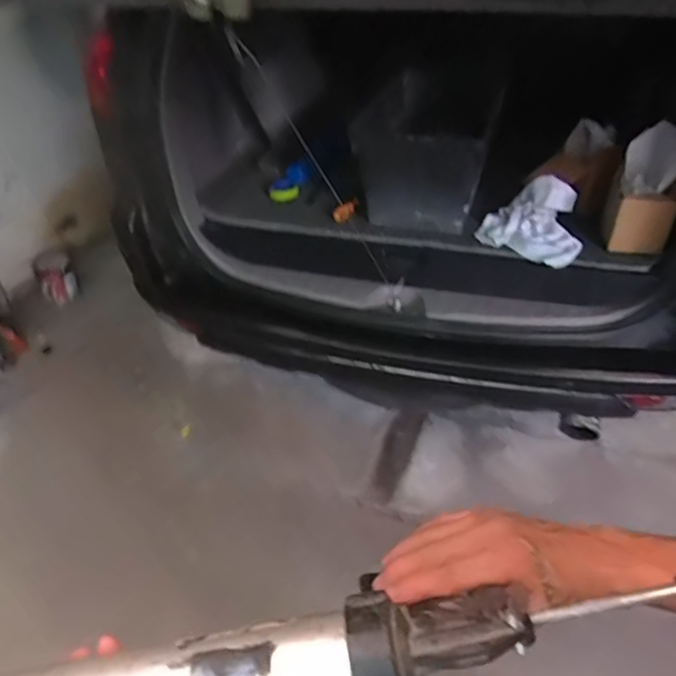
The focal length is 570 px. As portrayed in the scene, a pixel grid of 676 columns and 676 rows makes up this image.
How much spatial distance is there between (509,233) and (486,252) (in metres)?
0.08

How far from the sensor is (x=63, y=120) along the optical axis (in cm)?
240.3

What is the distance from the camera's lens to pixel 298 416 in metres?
1.85

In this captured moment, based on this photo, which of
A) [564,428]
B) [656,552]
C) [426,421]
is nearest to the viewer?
[656,552]

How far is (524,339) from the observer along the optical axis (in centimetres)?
129.9

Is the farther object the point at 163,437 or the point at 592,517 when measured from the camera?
the point at 163,437

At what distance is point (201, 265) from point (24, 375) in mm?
1242

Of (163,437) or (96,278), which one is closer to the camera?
(163,437)

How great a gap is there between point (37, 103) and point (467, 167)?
75.40 inches

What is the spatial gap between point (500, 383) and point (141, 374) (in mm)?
1639

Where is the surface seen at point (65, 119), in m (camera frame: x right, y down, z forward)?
(-1.154, -0.927, 2.403)

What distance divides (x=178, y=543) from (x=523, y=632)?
58.98 inches

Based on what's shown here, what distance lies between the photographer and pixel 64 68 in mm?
2253

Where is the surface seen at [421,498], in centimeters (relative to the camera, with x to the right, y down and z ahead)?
(26.2, 50.1, 176.9)

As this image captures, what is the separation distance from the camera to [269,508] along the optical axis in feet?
5.62

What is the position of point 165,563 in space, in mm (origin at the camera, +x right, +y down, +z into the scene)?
(-498, 651, 1637)

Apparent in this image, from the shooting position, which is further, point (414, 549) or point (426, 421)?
point (426, 421)

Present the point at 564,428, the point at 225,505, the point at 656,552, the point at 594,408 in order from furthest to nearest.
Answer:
the point at 225,505 → the point at 564,428 → the point at 594,408 → the point at 656,552

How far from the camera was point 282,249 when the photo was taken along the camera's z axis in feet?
4.71

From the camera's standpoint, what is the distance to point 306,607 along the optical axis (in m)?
1.62

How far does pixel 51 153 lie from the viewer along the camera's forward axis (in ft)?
8.08

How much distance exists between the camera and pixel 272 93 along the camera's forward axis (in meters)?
1.67

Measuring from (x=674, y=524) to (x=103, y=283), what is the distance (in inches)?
93.48
